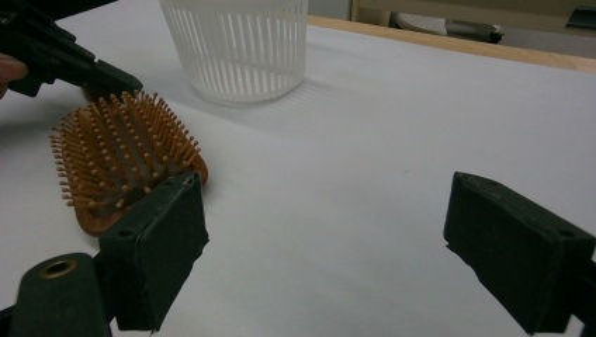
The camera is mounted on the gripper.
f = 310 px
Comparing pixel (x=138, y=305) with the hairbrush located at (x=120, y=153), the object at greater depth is the hairbrush located at (x=120, y=153).
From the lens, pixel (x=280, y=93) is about 29 cm away.
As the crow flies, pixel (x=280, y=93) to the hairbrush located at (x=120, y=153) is 15 cm.
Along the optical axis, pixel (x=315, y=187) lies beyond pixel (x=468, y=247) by 12 cm.
